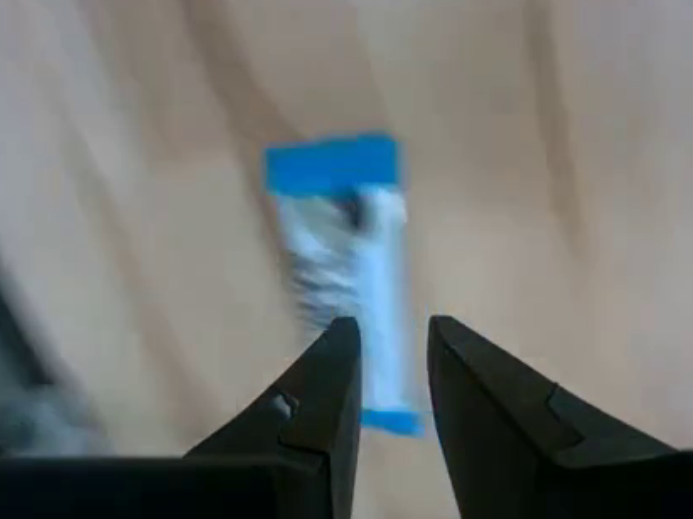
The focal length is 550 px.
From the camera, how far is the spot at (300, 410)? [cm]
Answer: 6.8 centimetres
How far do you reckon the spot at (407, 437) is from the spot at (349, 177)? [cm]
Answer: 9.2 centimetres
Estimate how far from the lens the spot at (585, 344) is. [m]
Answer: 0.156 metres
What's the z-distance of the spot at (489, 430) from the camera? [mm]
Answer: 75 millimetres
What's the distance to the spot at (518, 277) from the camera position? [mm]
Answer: 152 millimetres
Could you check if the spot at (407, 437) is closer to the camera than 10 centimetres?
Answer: nope
